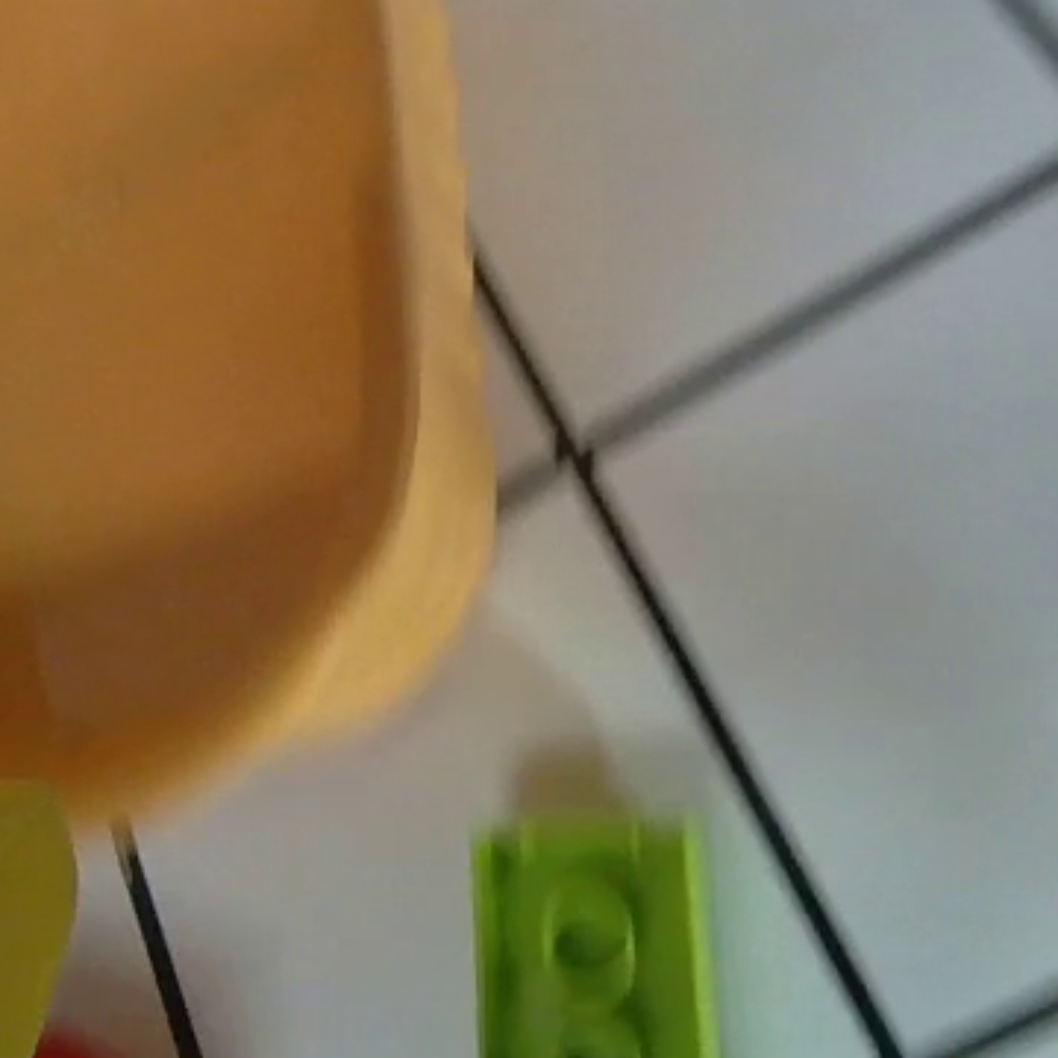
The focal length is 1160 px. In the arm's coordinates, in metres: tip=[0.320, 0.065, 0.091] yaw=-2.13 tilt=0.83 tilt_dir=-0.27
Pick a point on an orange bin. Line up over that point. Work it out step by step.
Orange bin: pixel (27, 221)
Spot straight below the gripper: (753, 815)
Error right in the image ≈ -0.137 m
Error up in the image ≈ 0.116 m
Image right, in the arm's axes = (cos(yaw), sin(yaw)) = (cos(-2.13), sin(-2.13)) = (-0.531, -0.848)
Image up, in the arm's axes = (-sin(yaw), cos(yaw)) = (0.848, -0.531)
Move = error right · image right + error up · image up = -0.137 · (-0.531, -0.848) + 0.116 · (0.848, -0.531) = (0.171, 0.055) m
Target = tip + move = (0.320, 0.065) + (0.171, 0.055) = (0.491, 0.120) m
Distance to move = √(0.171² + 0.055²) = 0.180 m
Lined up before moving (within 0.02 m)? 0.180 ≥ 0.02, so no
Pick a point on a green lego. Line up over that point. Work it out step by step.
Green lego: pixel (586, 956)
Spot straight below the gripper: (753, 815)
Error right in the image ≈ -0.022 m
Error up in the image ≈ -0.017 m
Image right, in the arm's axes = (cos(yaw), sin(yaw)) = (cos(-2.13), sin(-2.13)) = (-0.531, -0.848)
Image up, in the arm's axes = (-sin(yaw), cos(yaw)) = (0.848, -0.531)
Move = error right · image right + error up · image up = -0.022 · (-0.531, -0.848) + (-0.017) · (0.848, -0.531) = (-0.003, 0.028) m
Target = tip + move = (0.320, 0.065) + (-0.003, 0.028) = (0.317, 0.093) m
Distance to move = √((-0.003)² + 0.028²) = 0.028 m
Lined up before moving (within 0.02 m)? 0.028 ≥ 0.02, so no
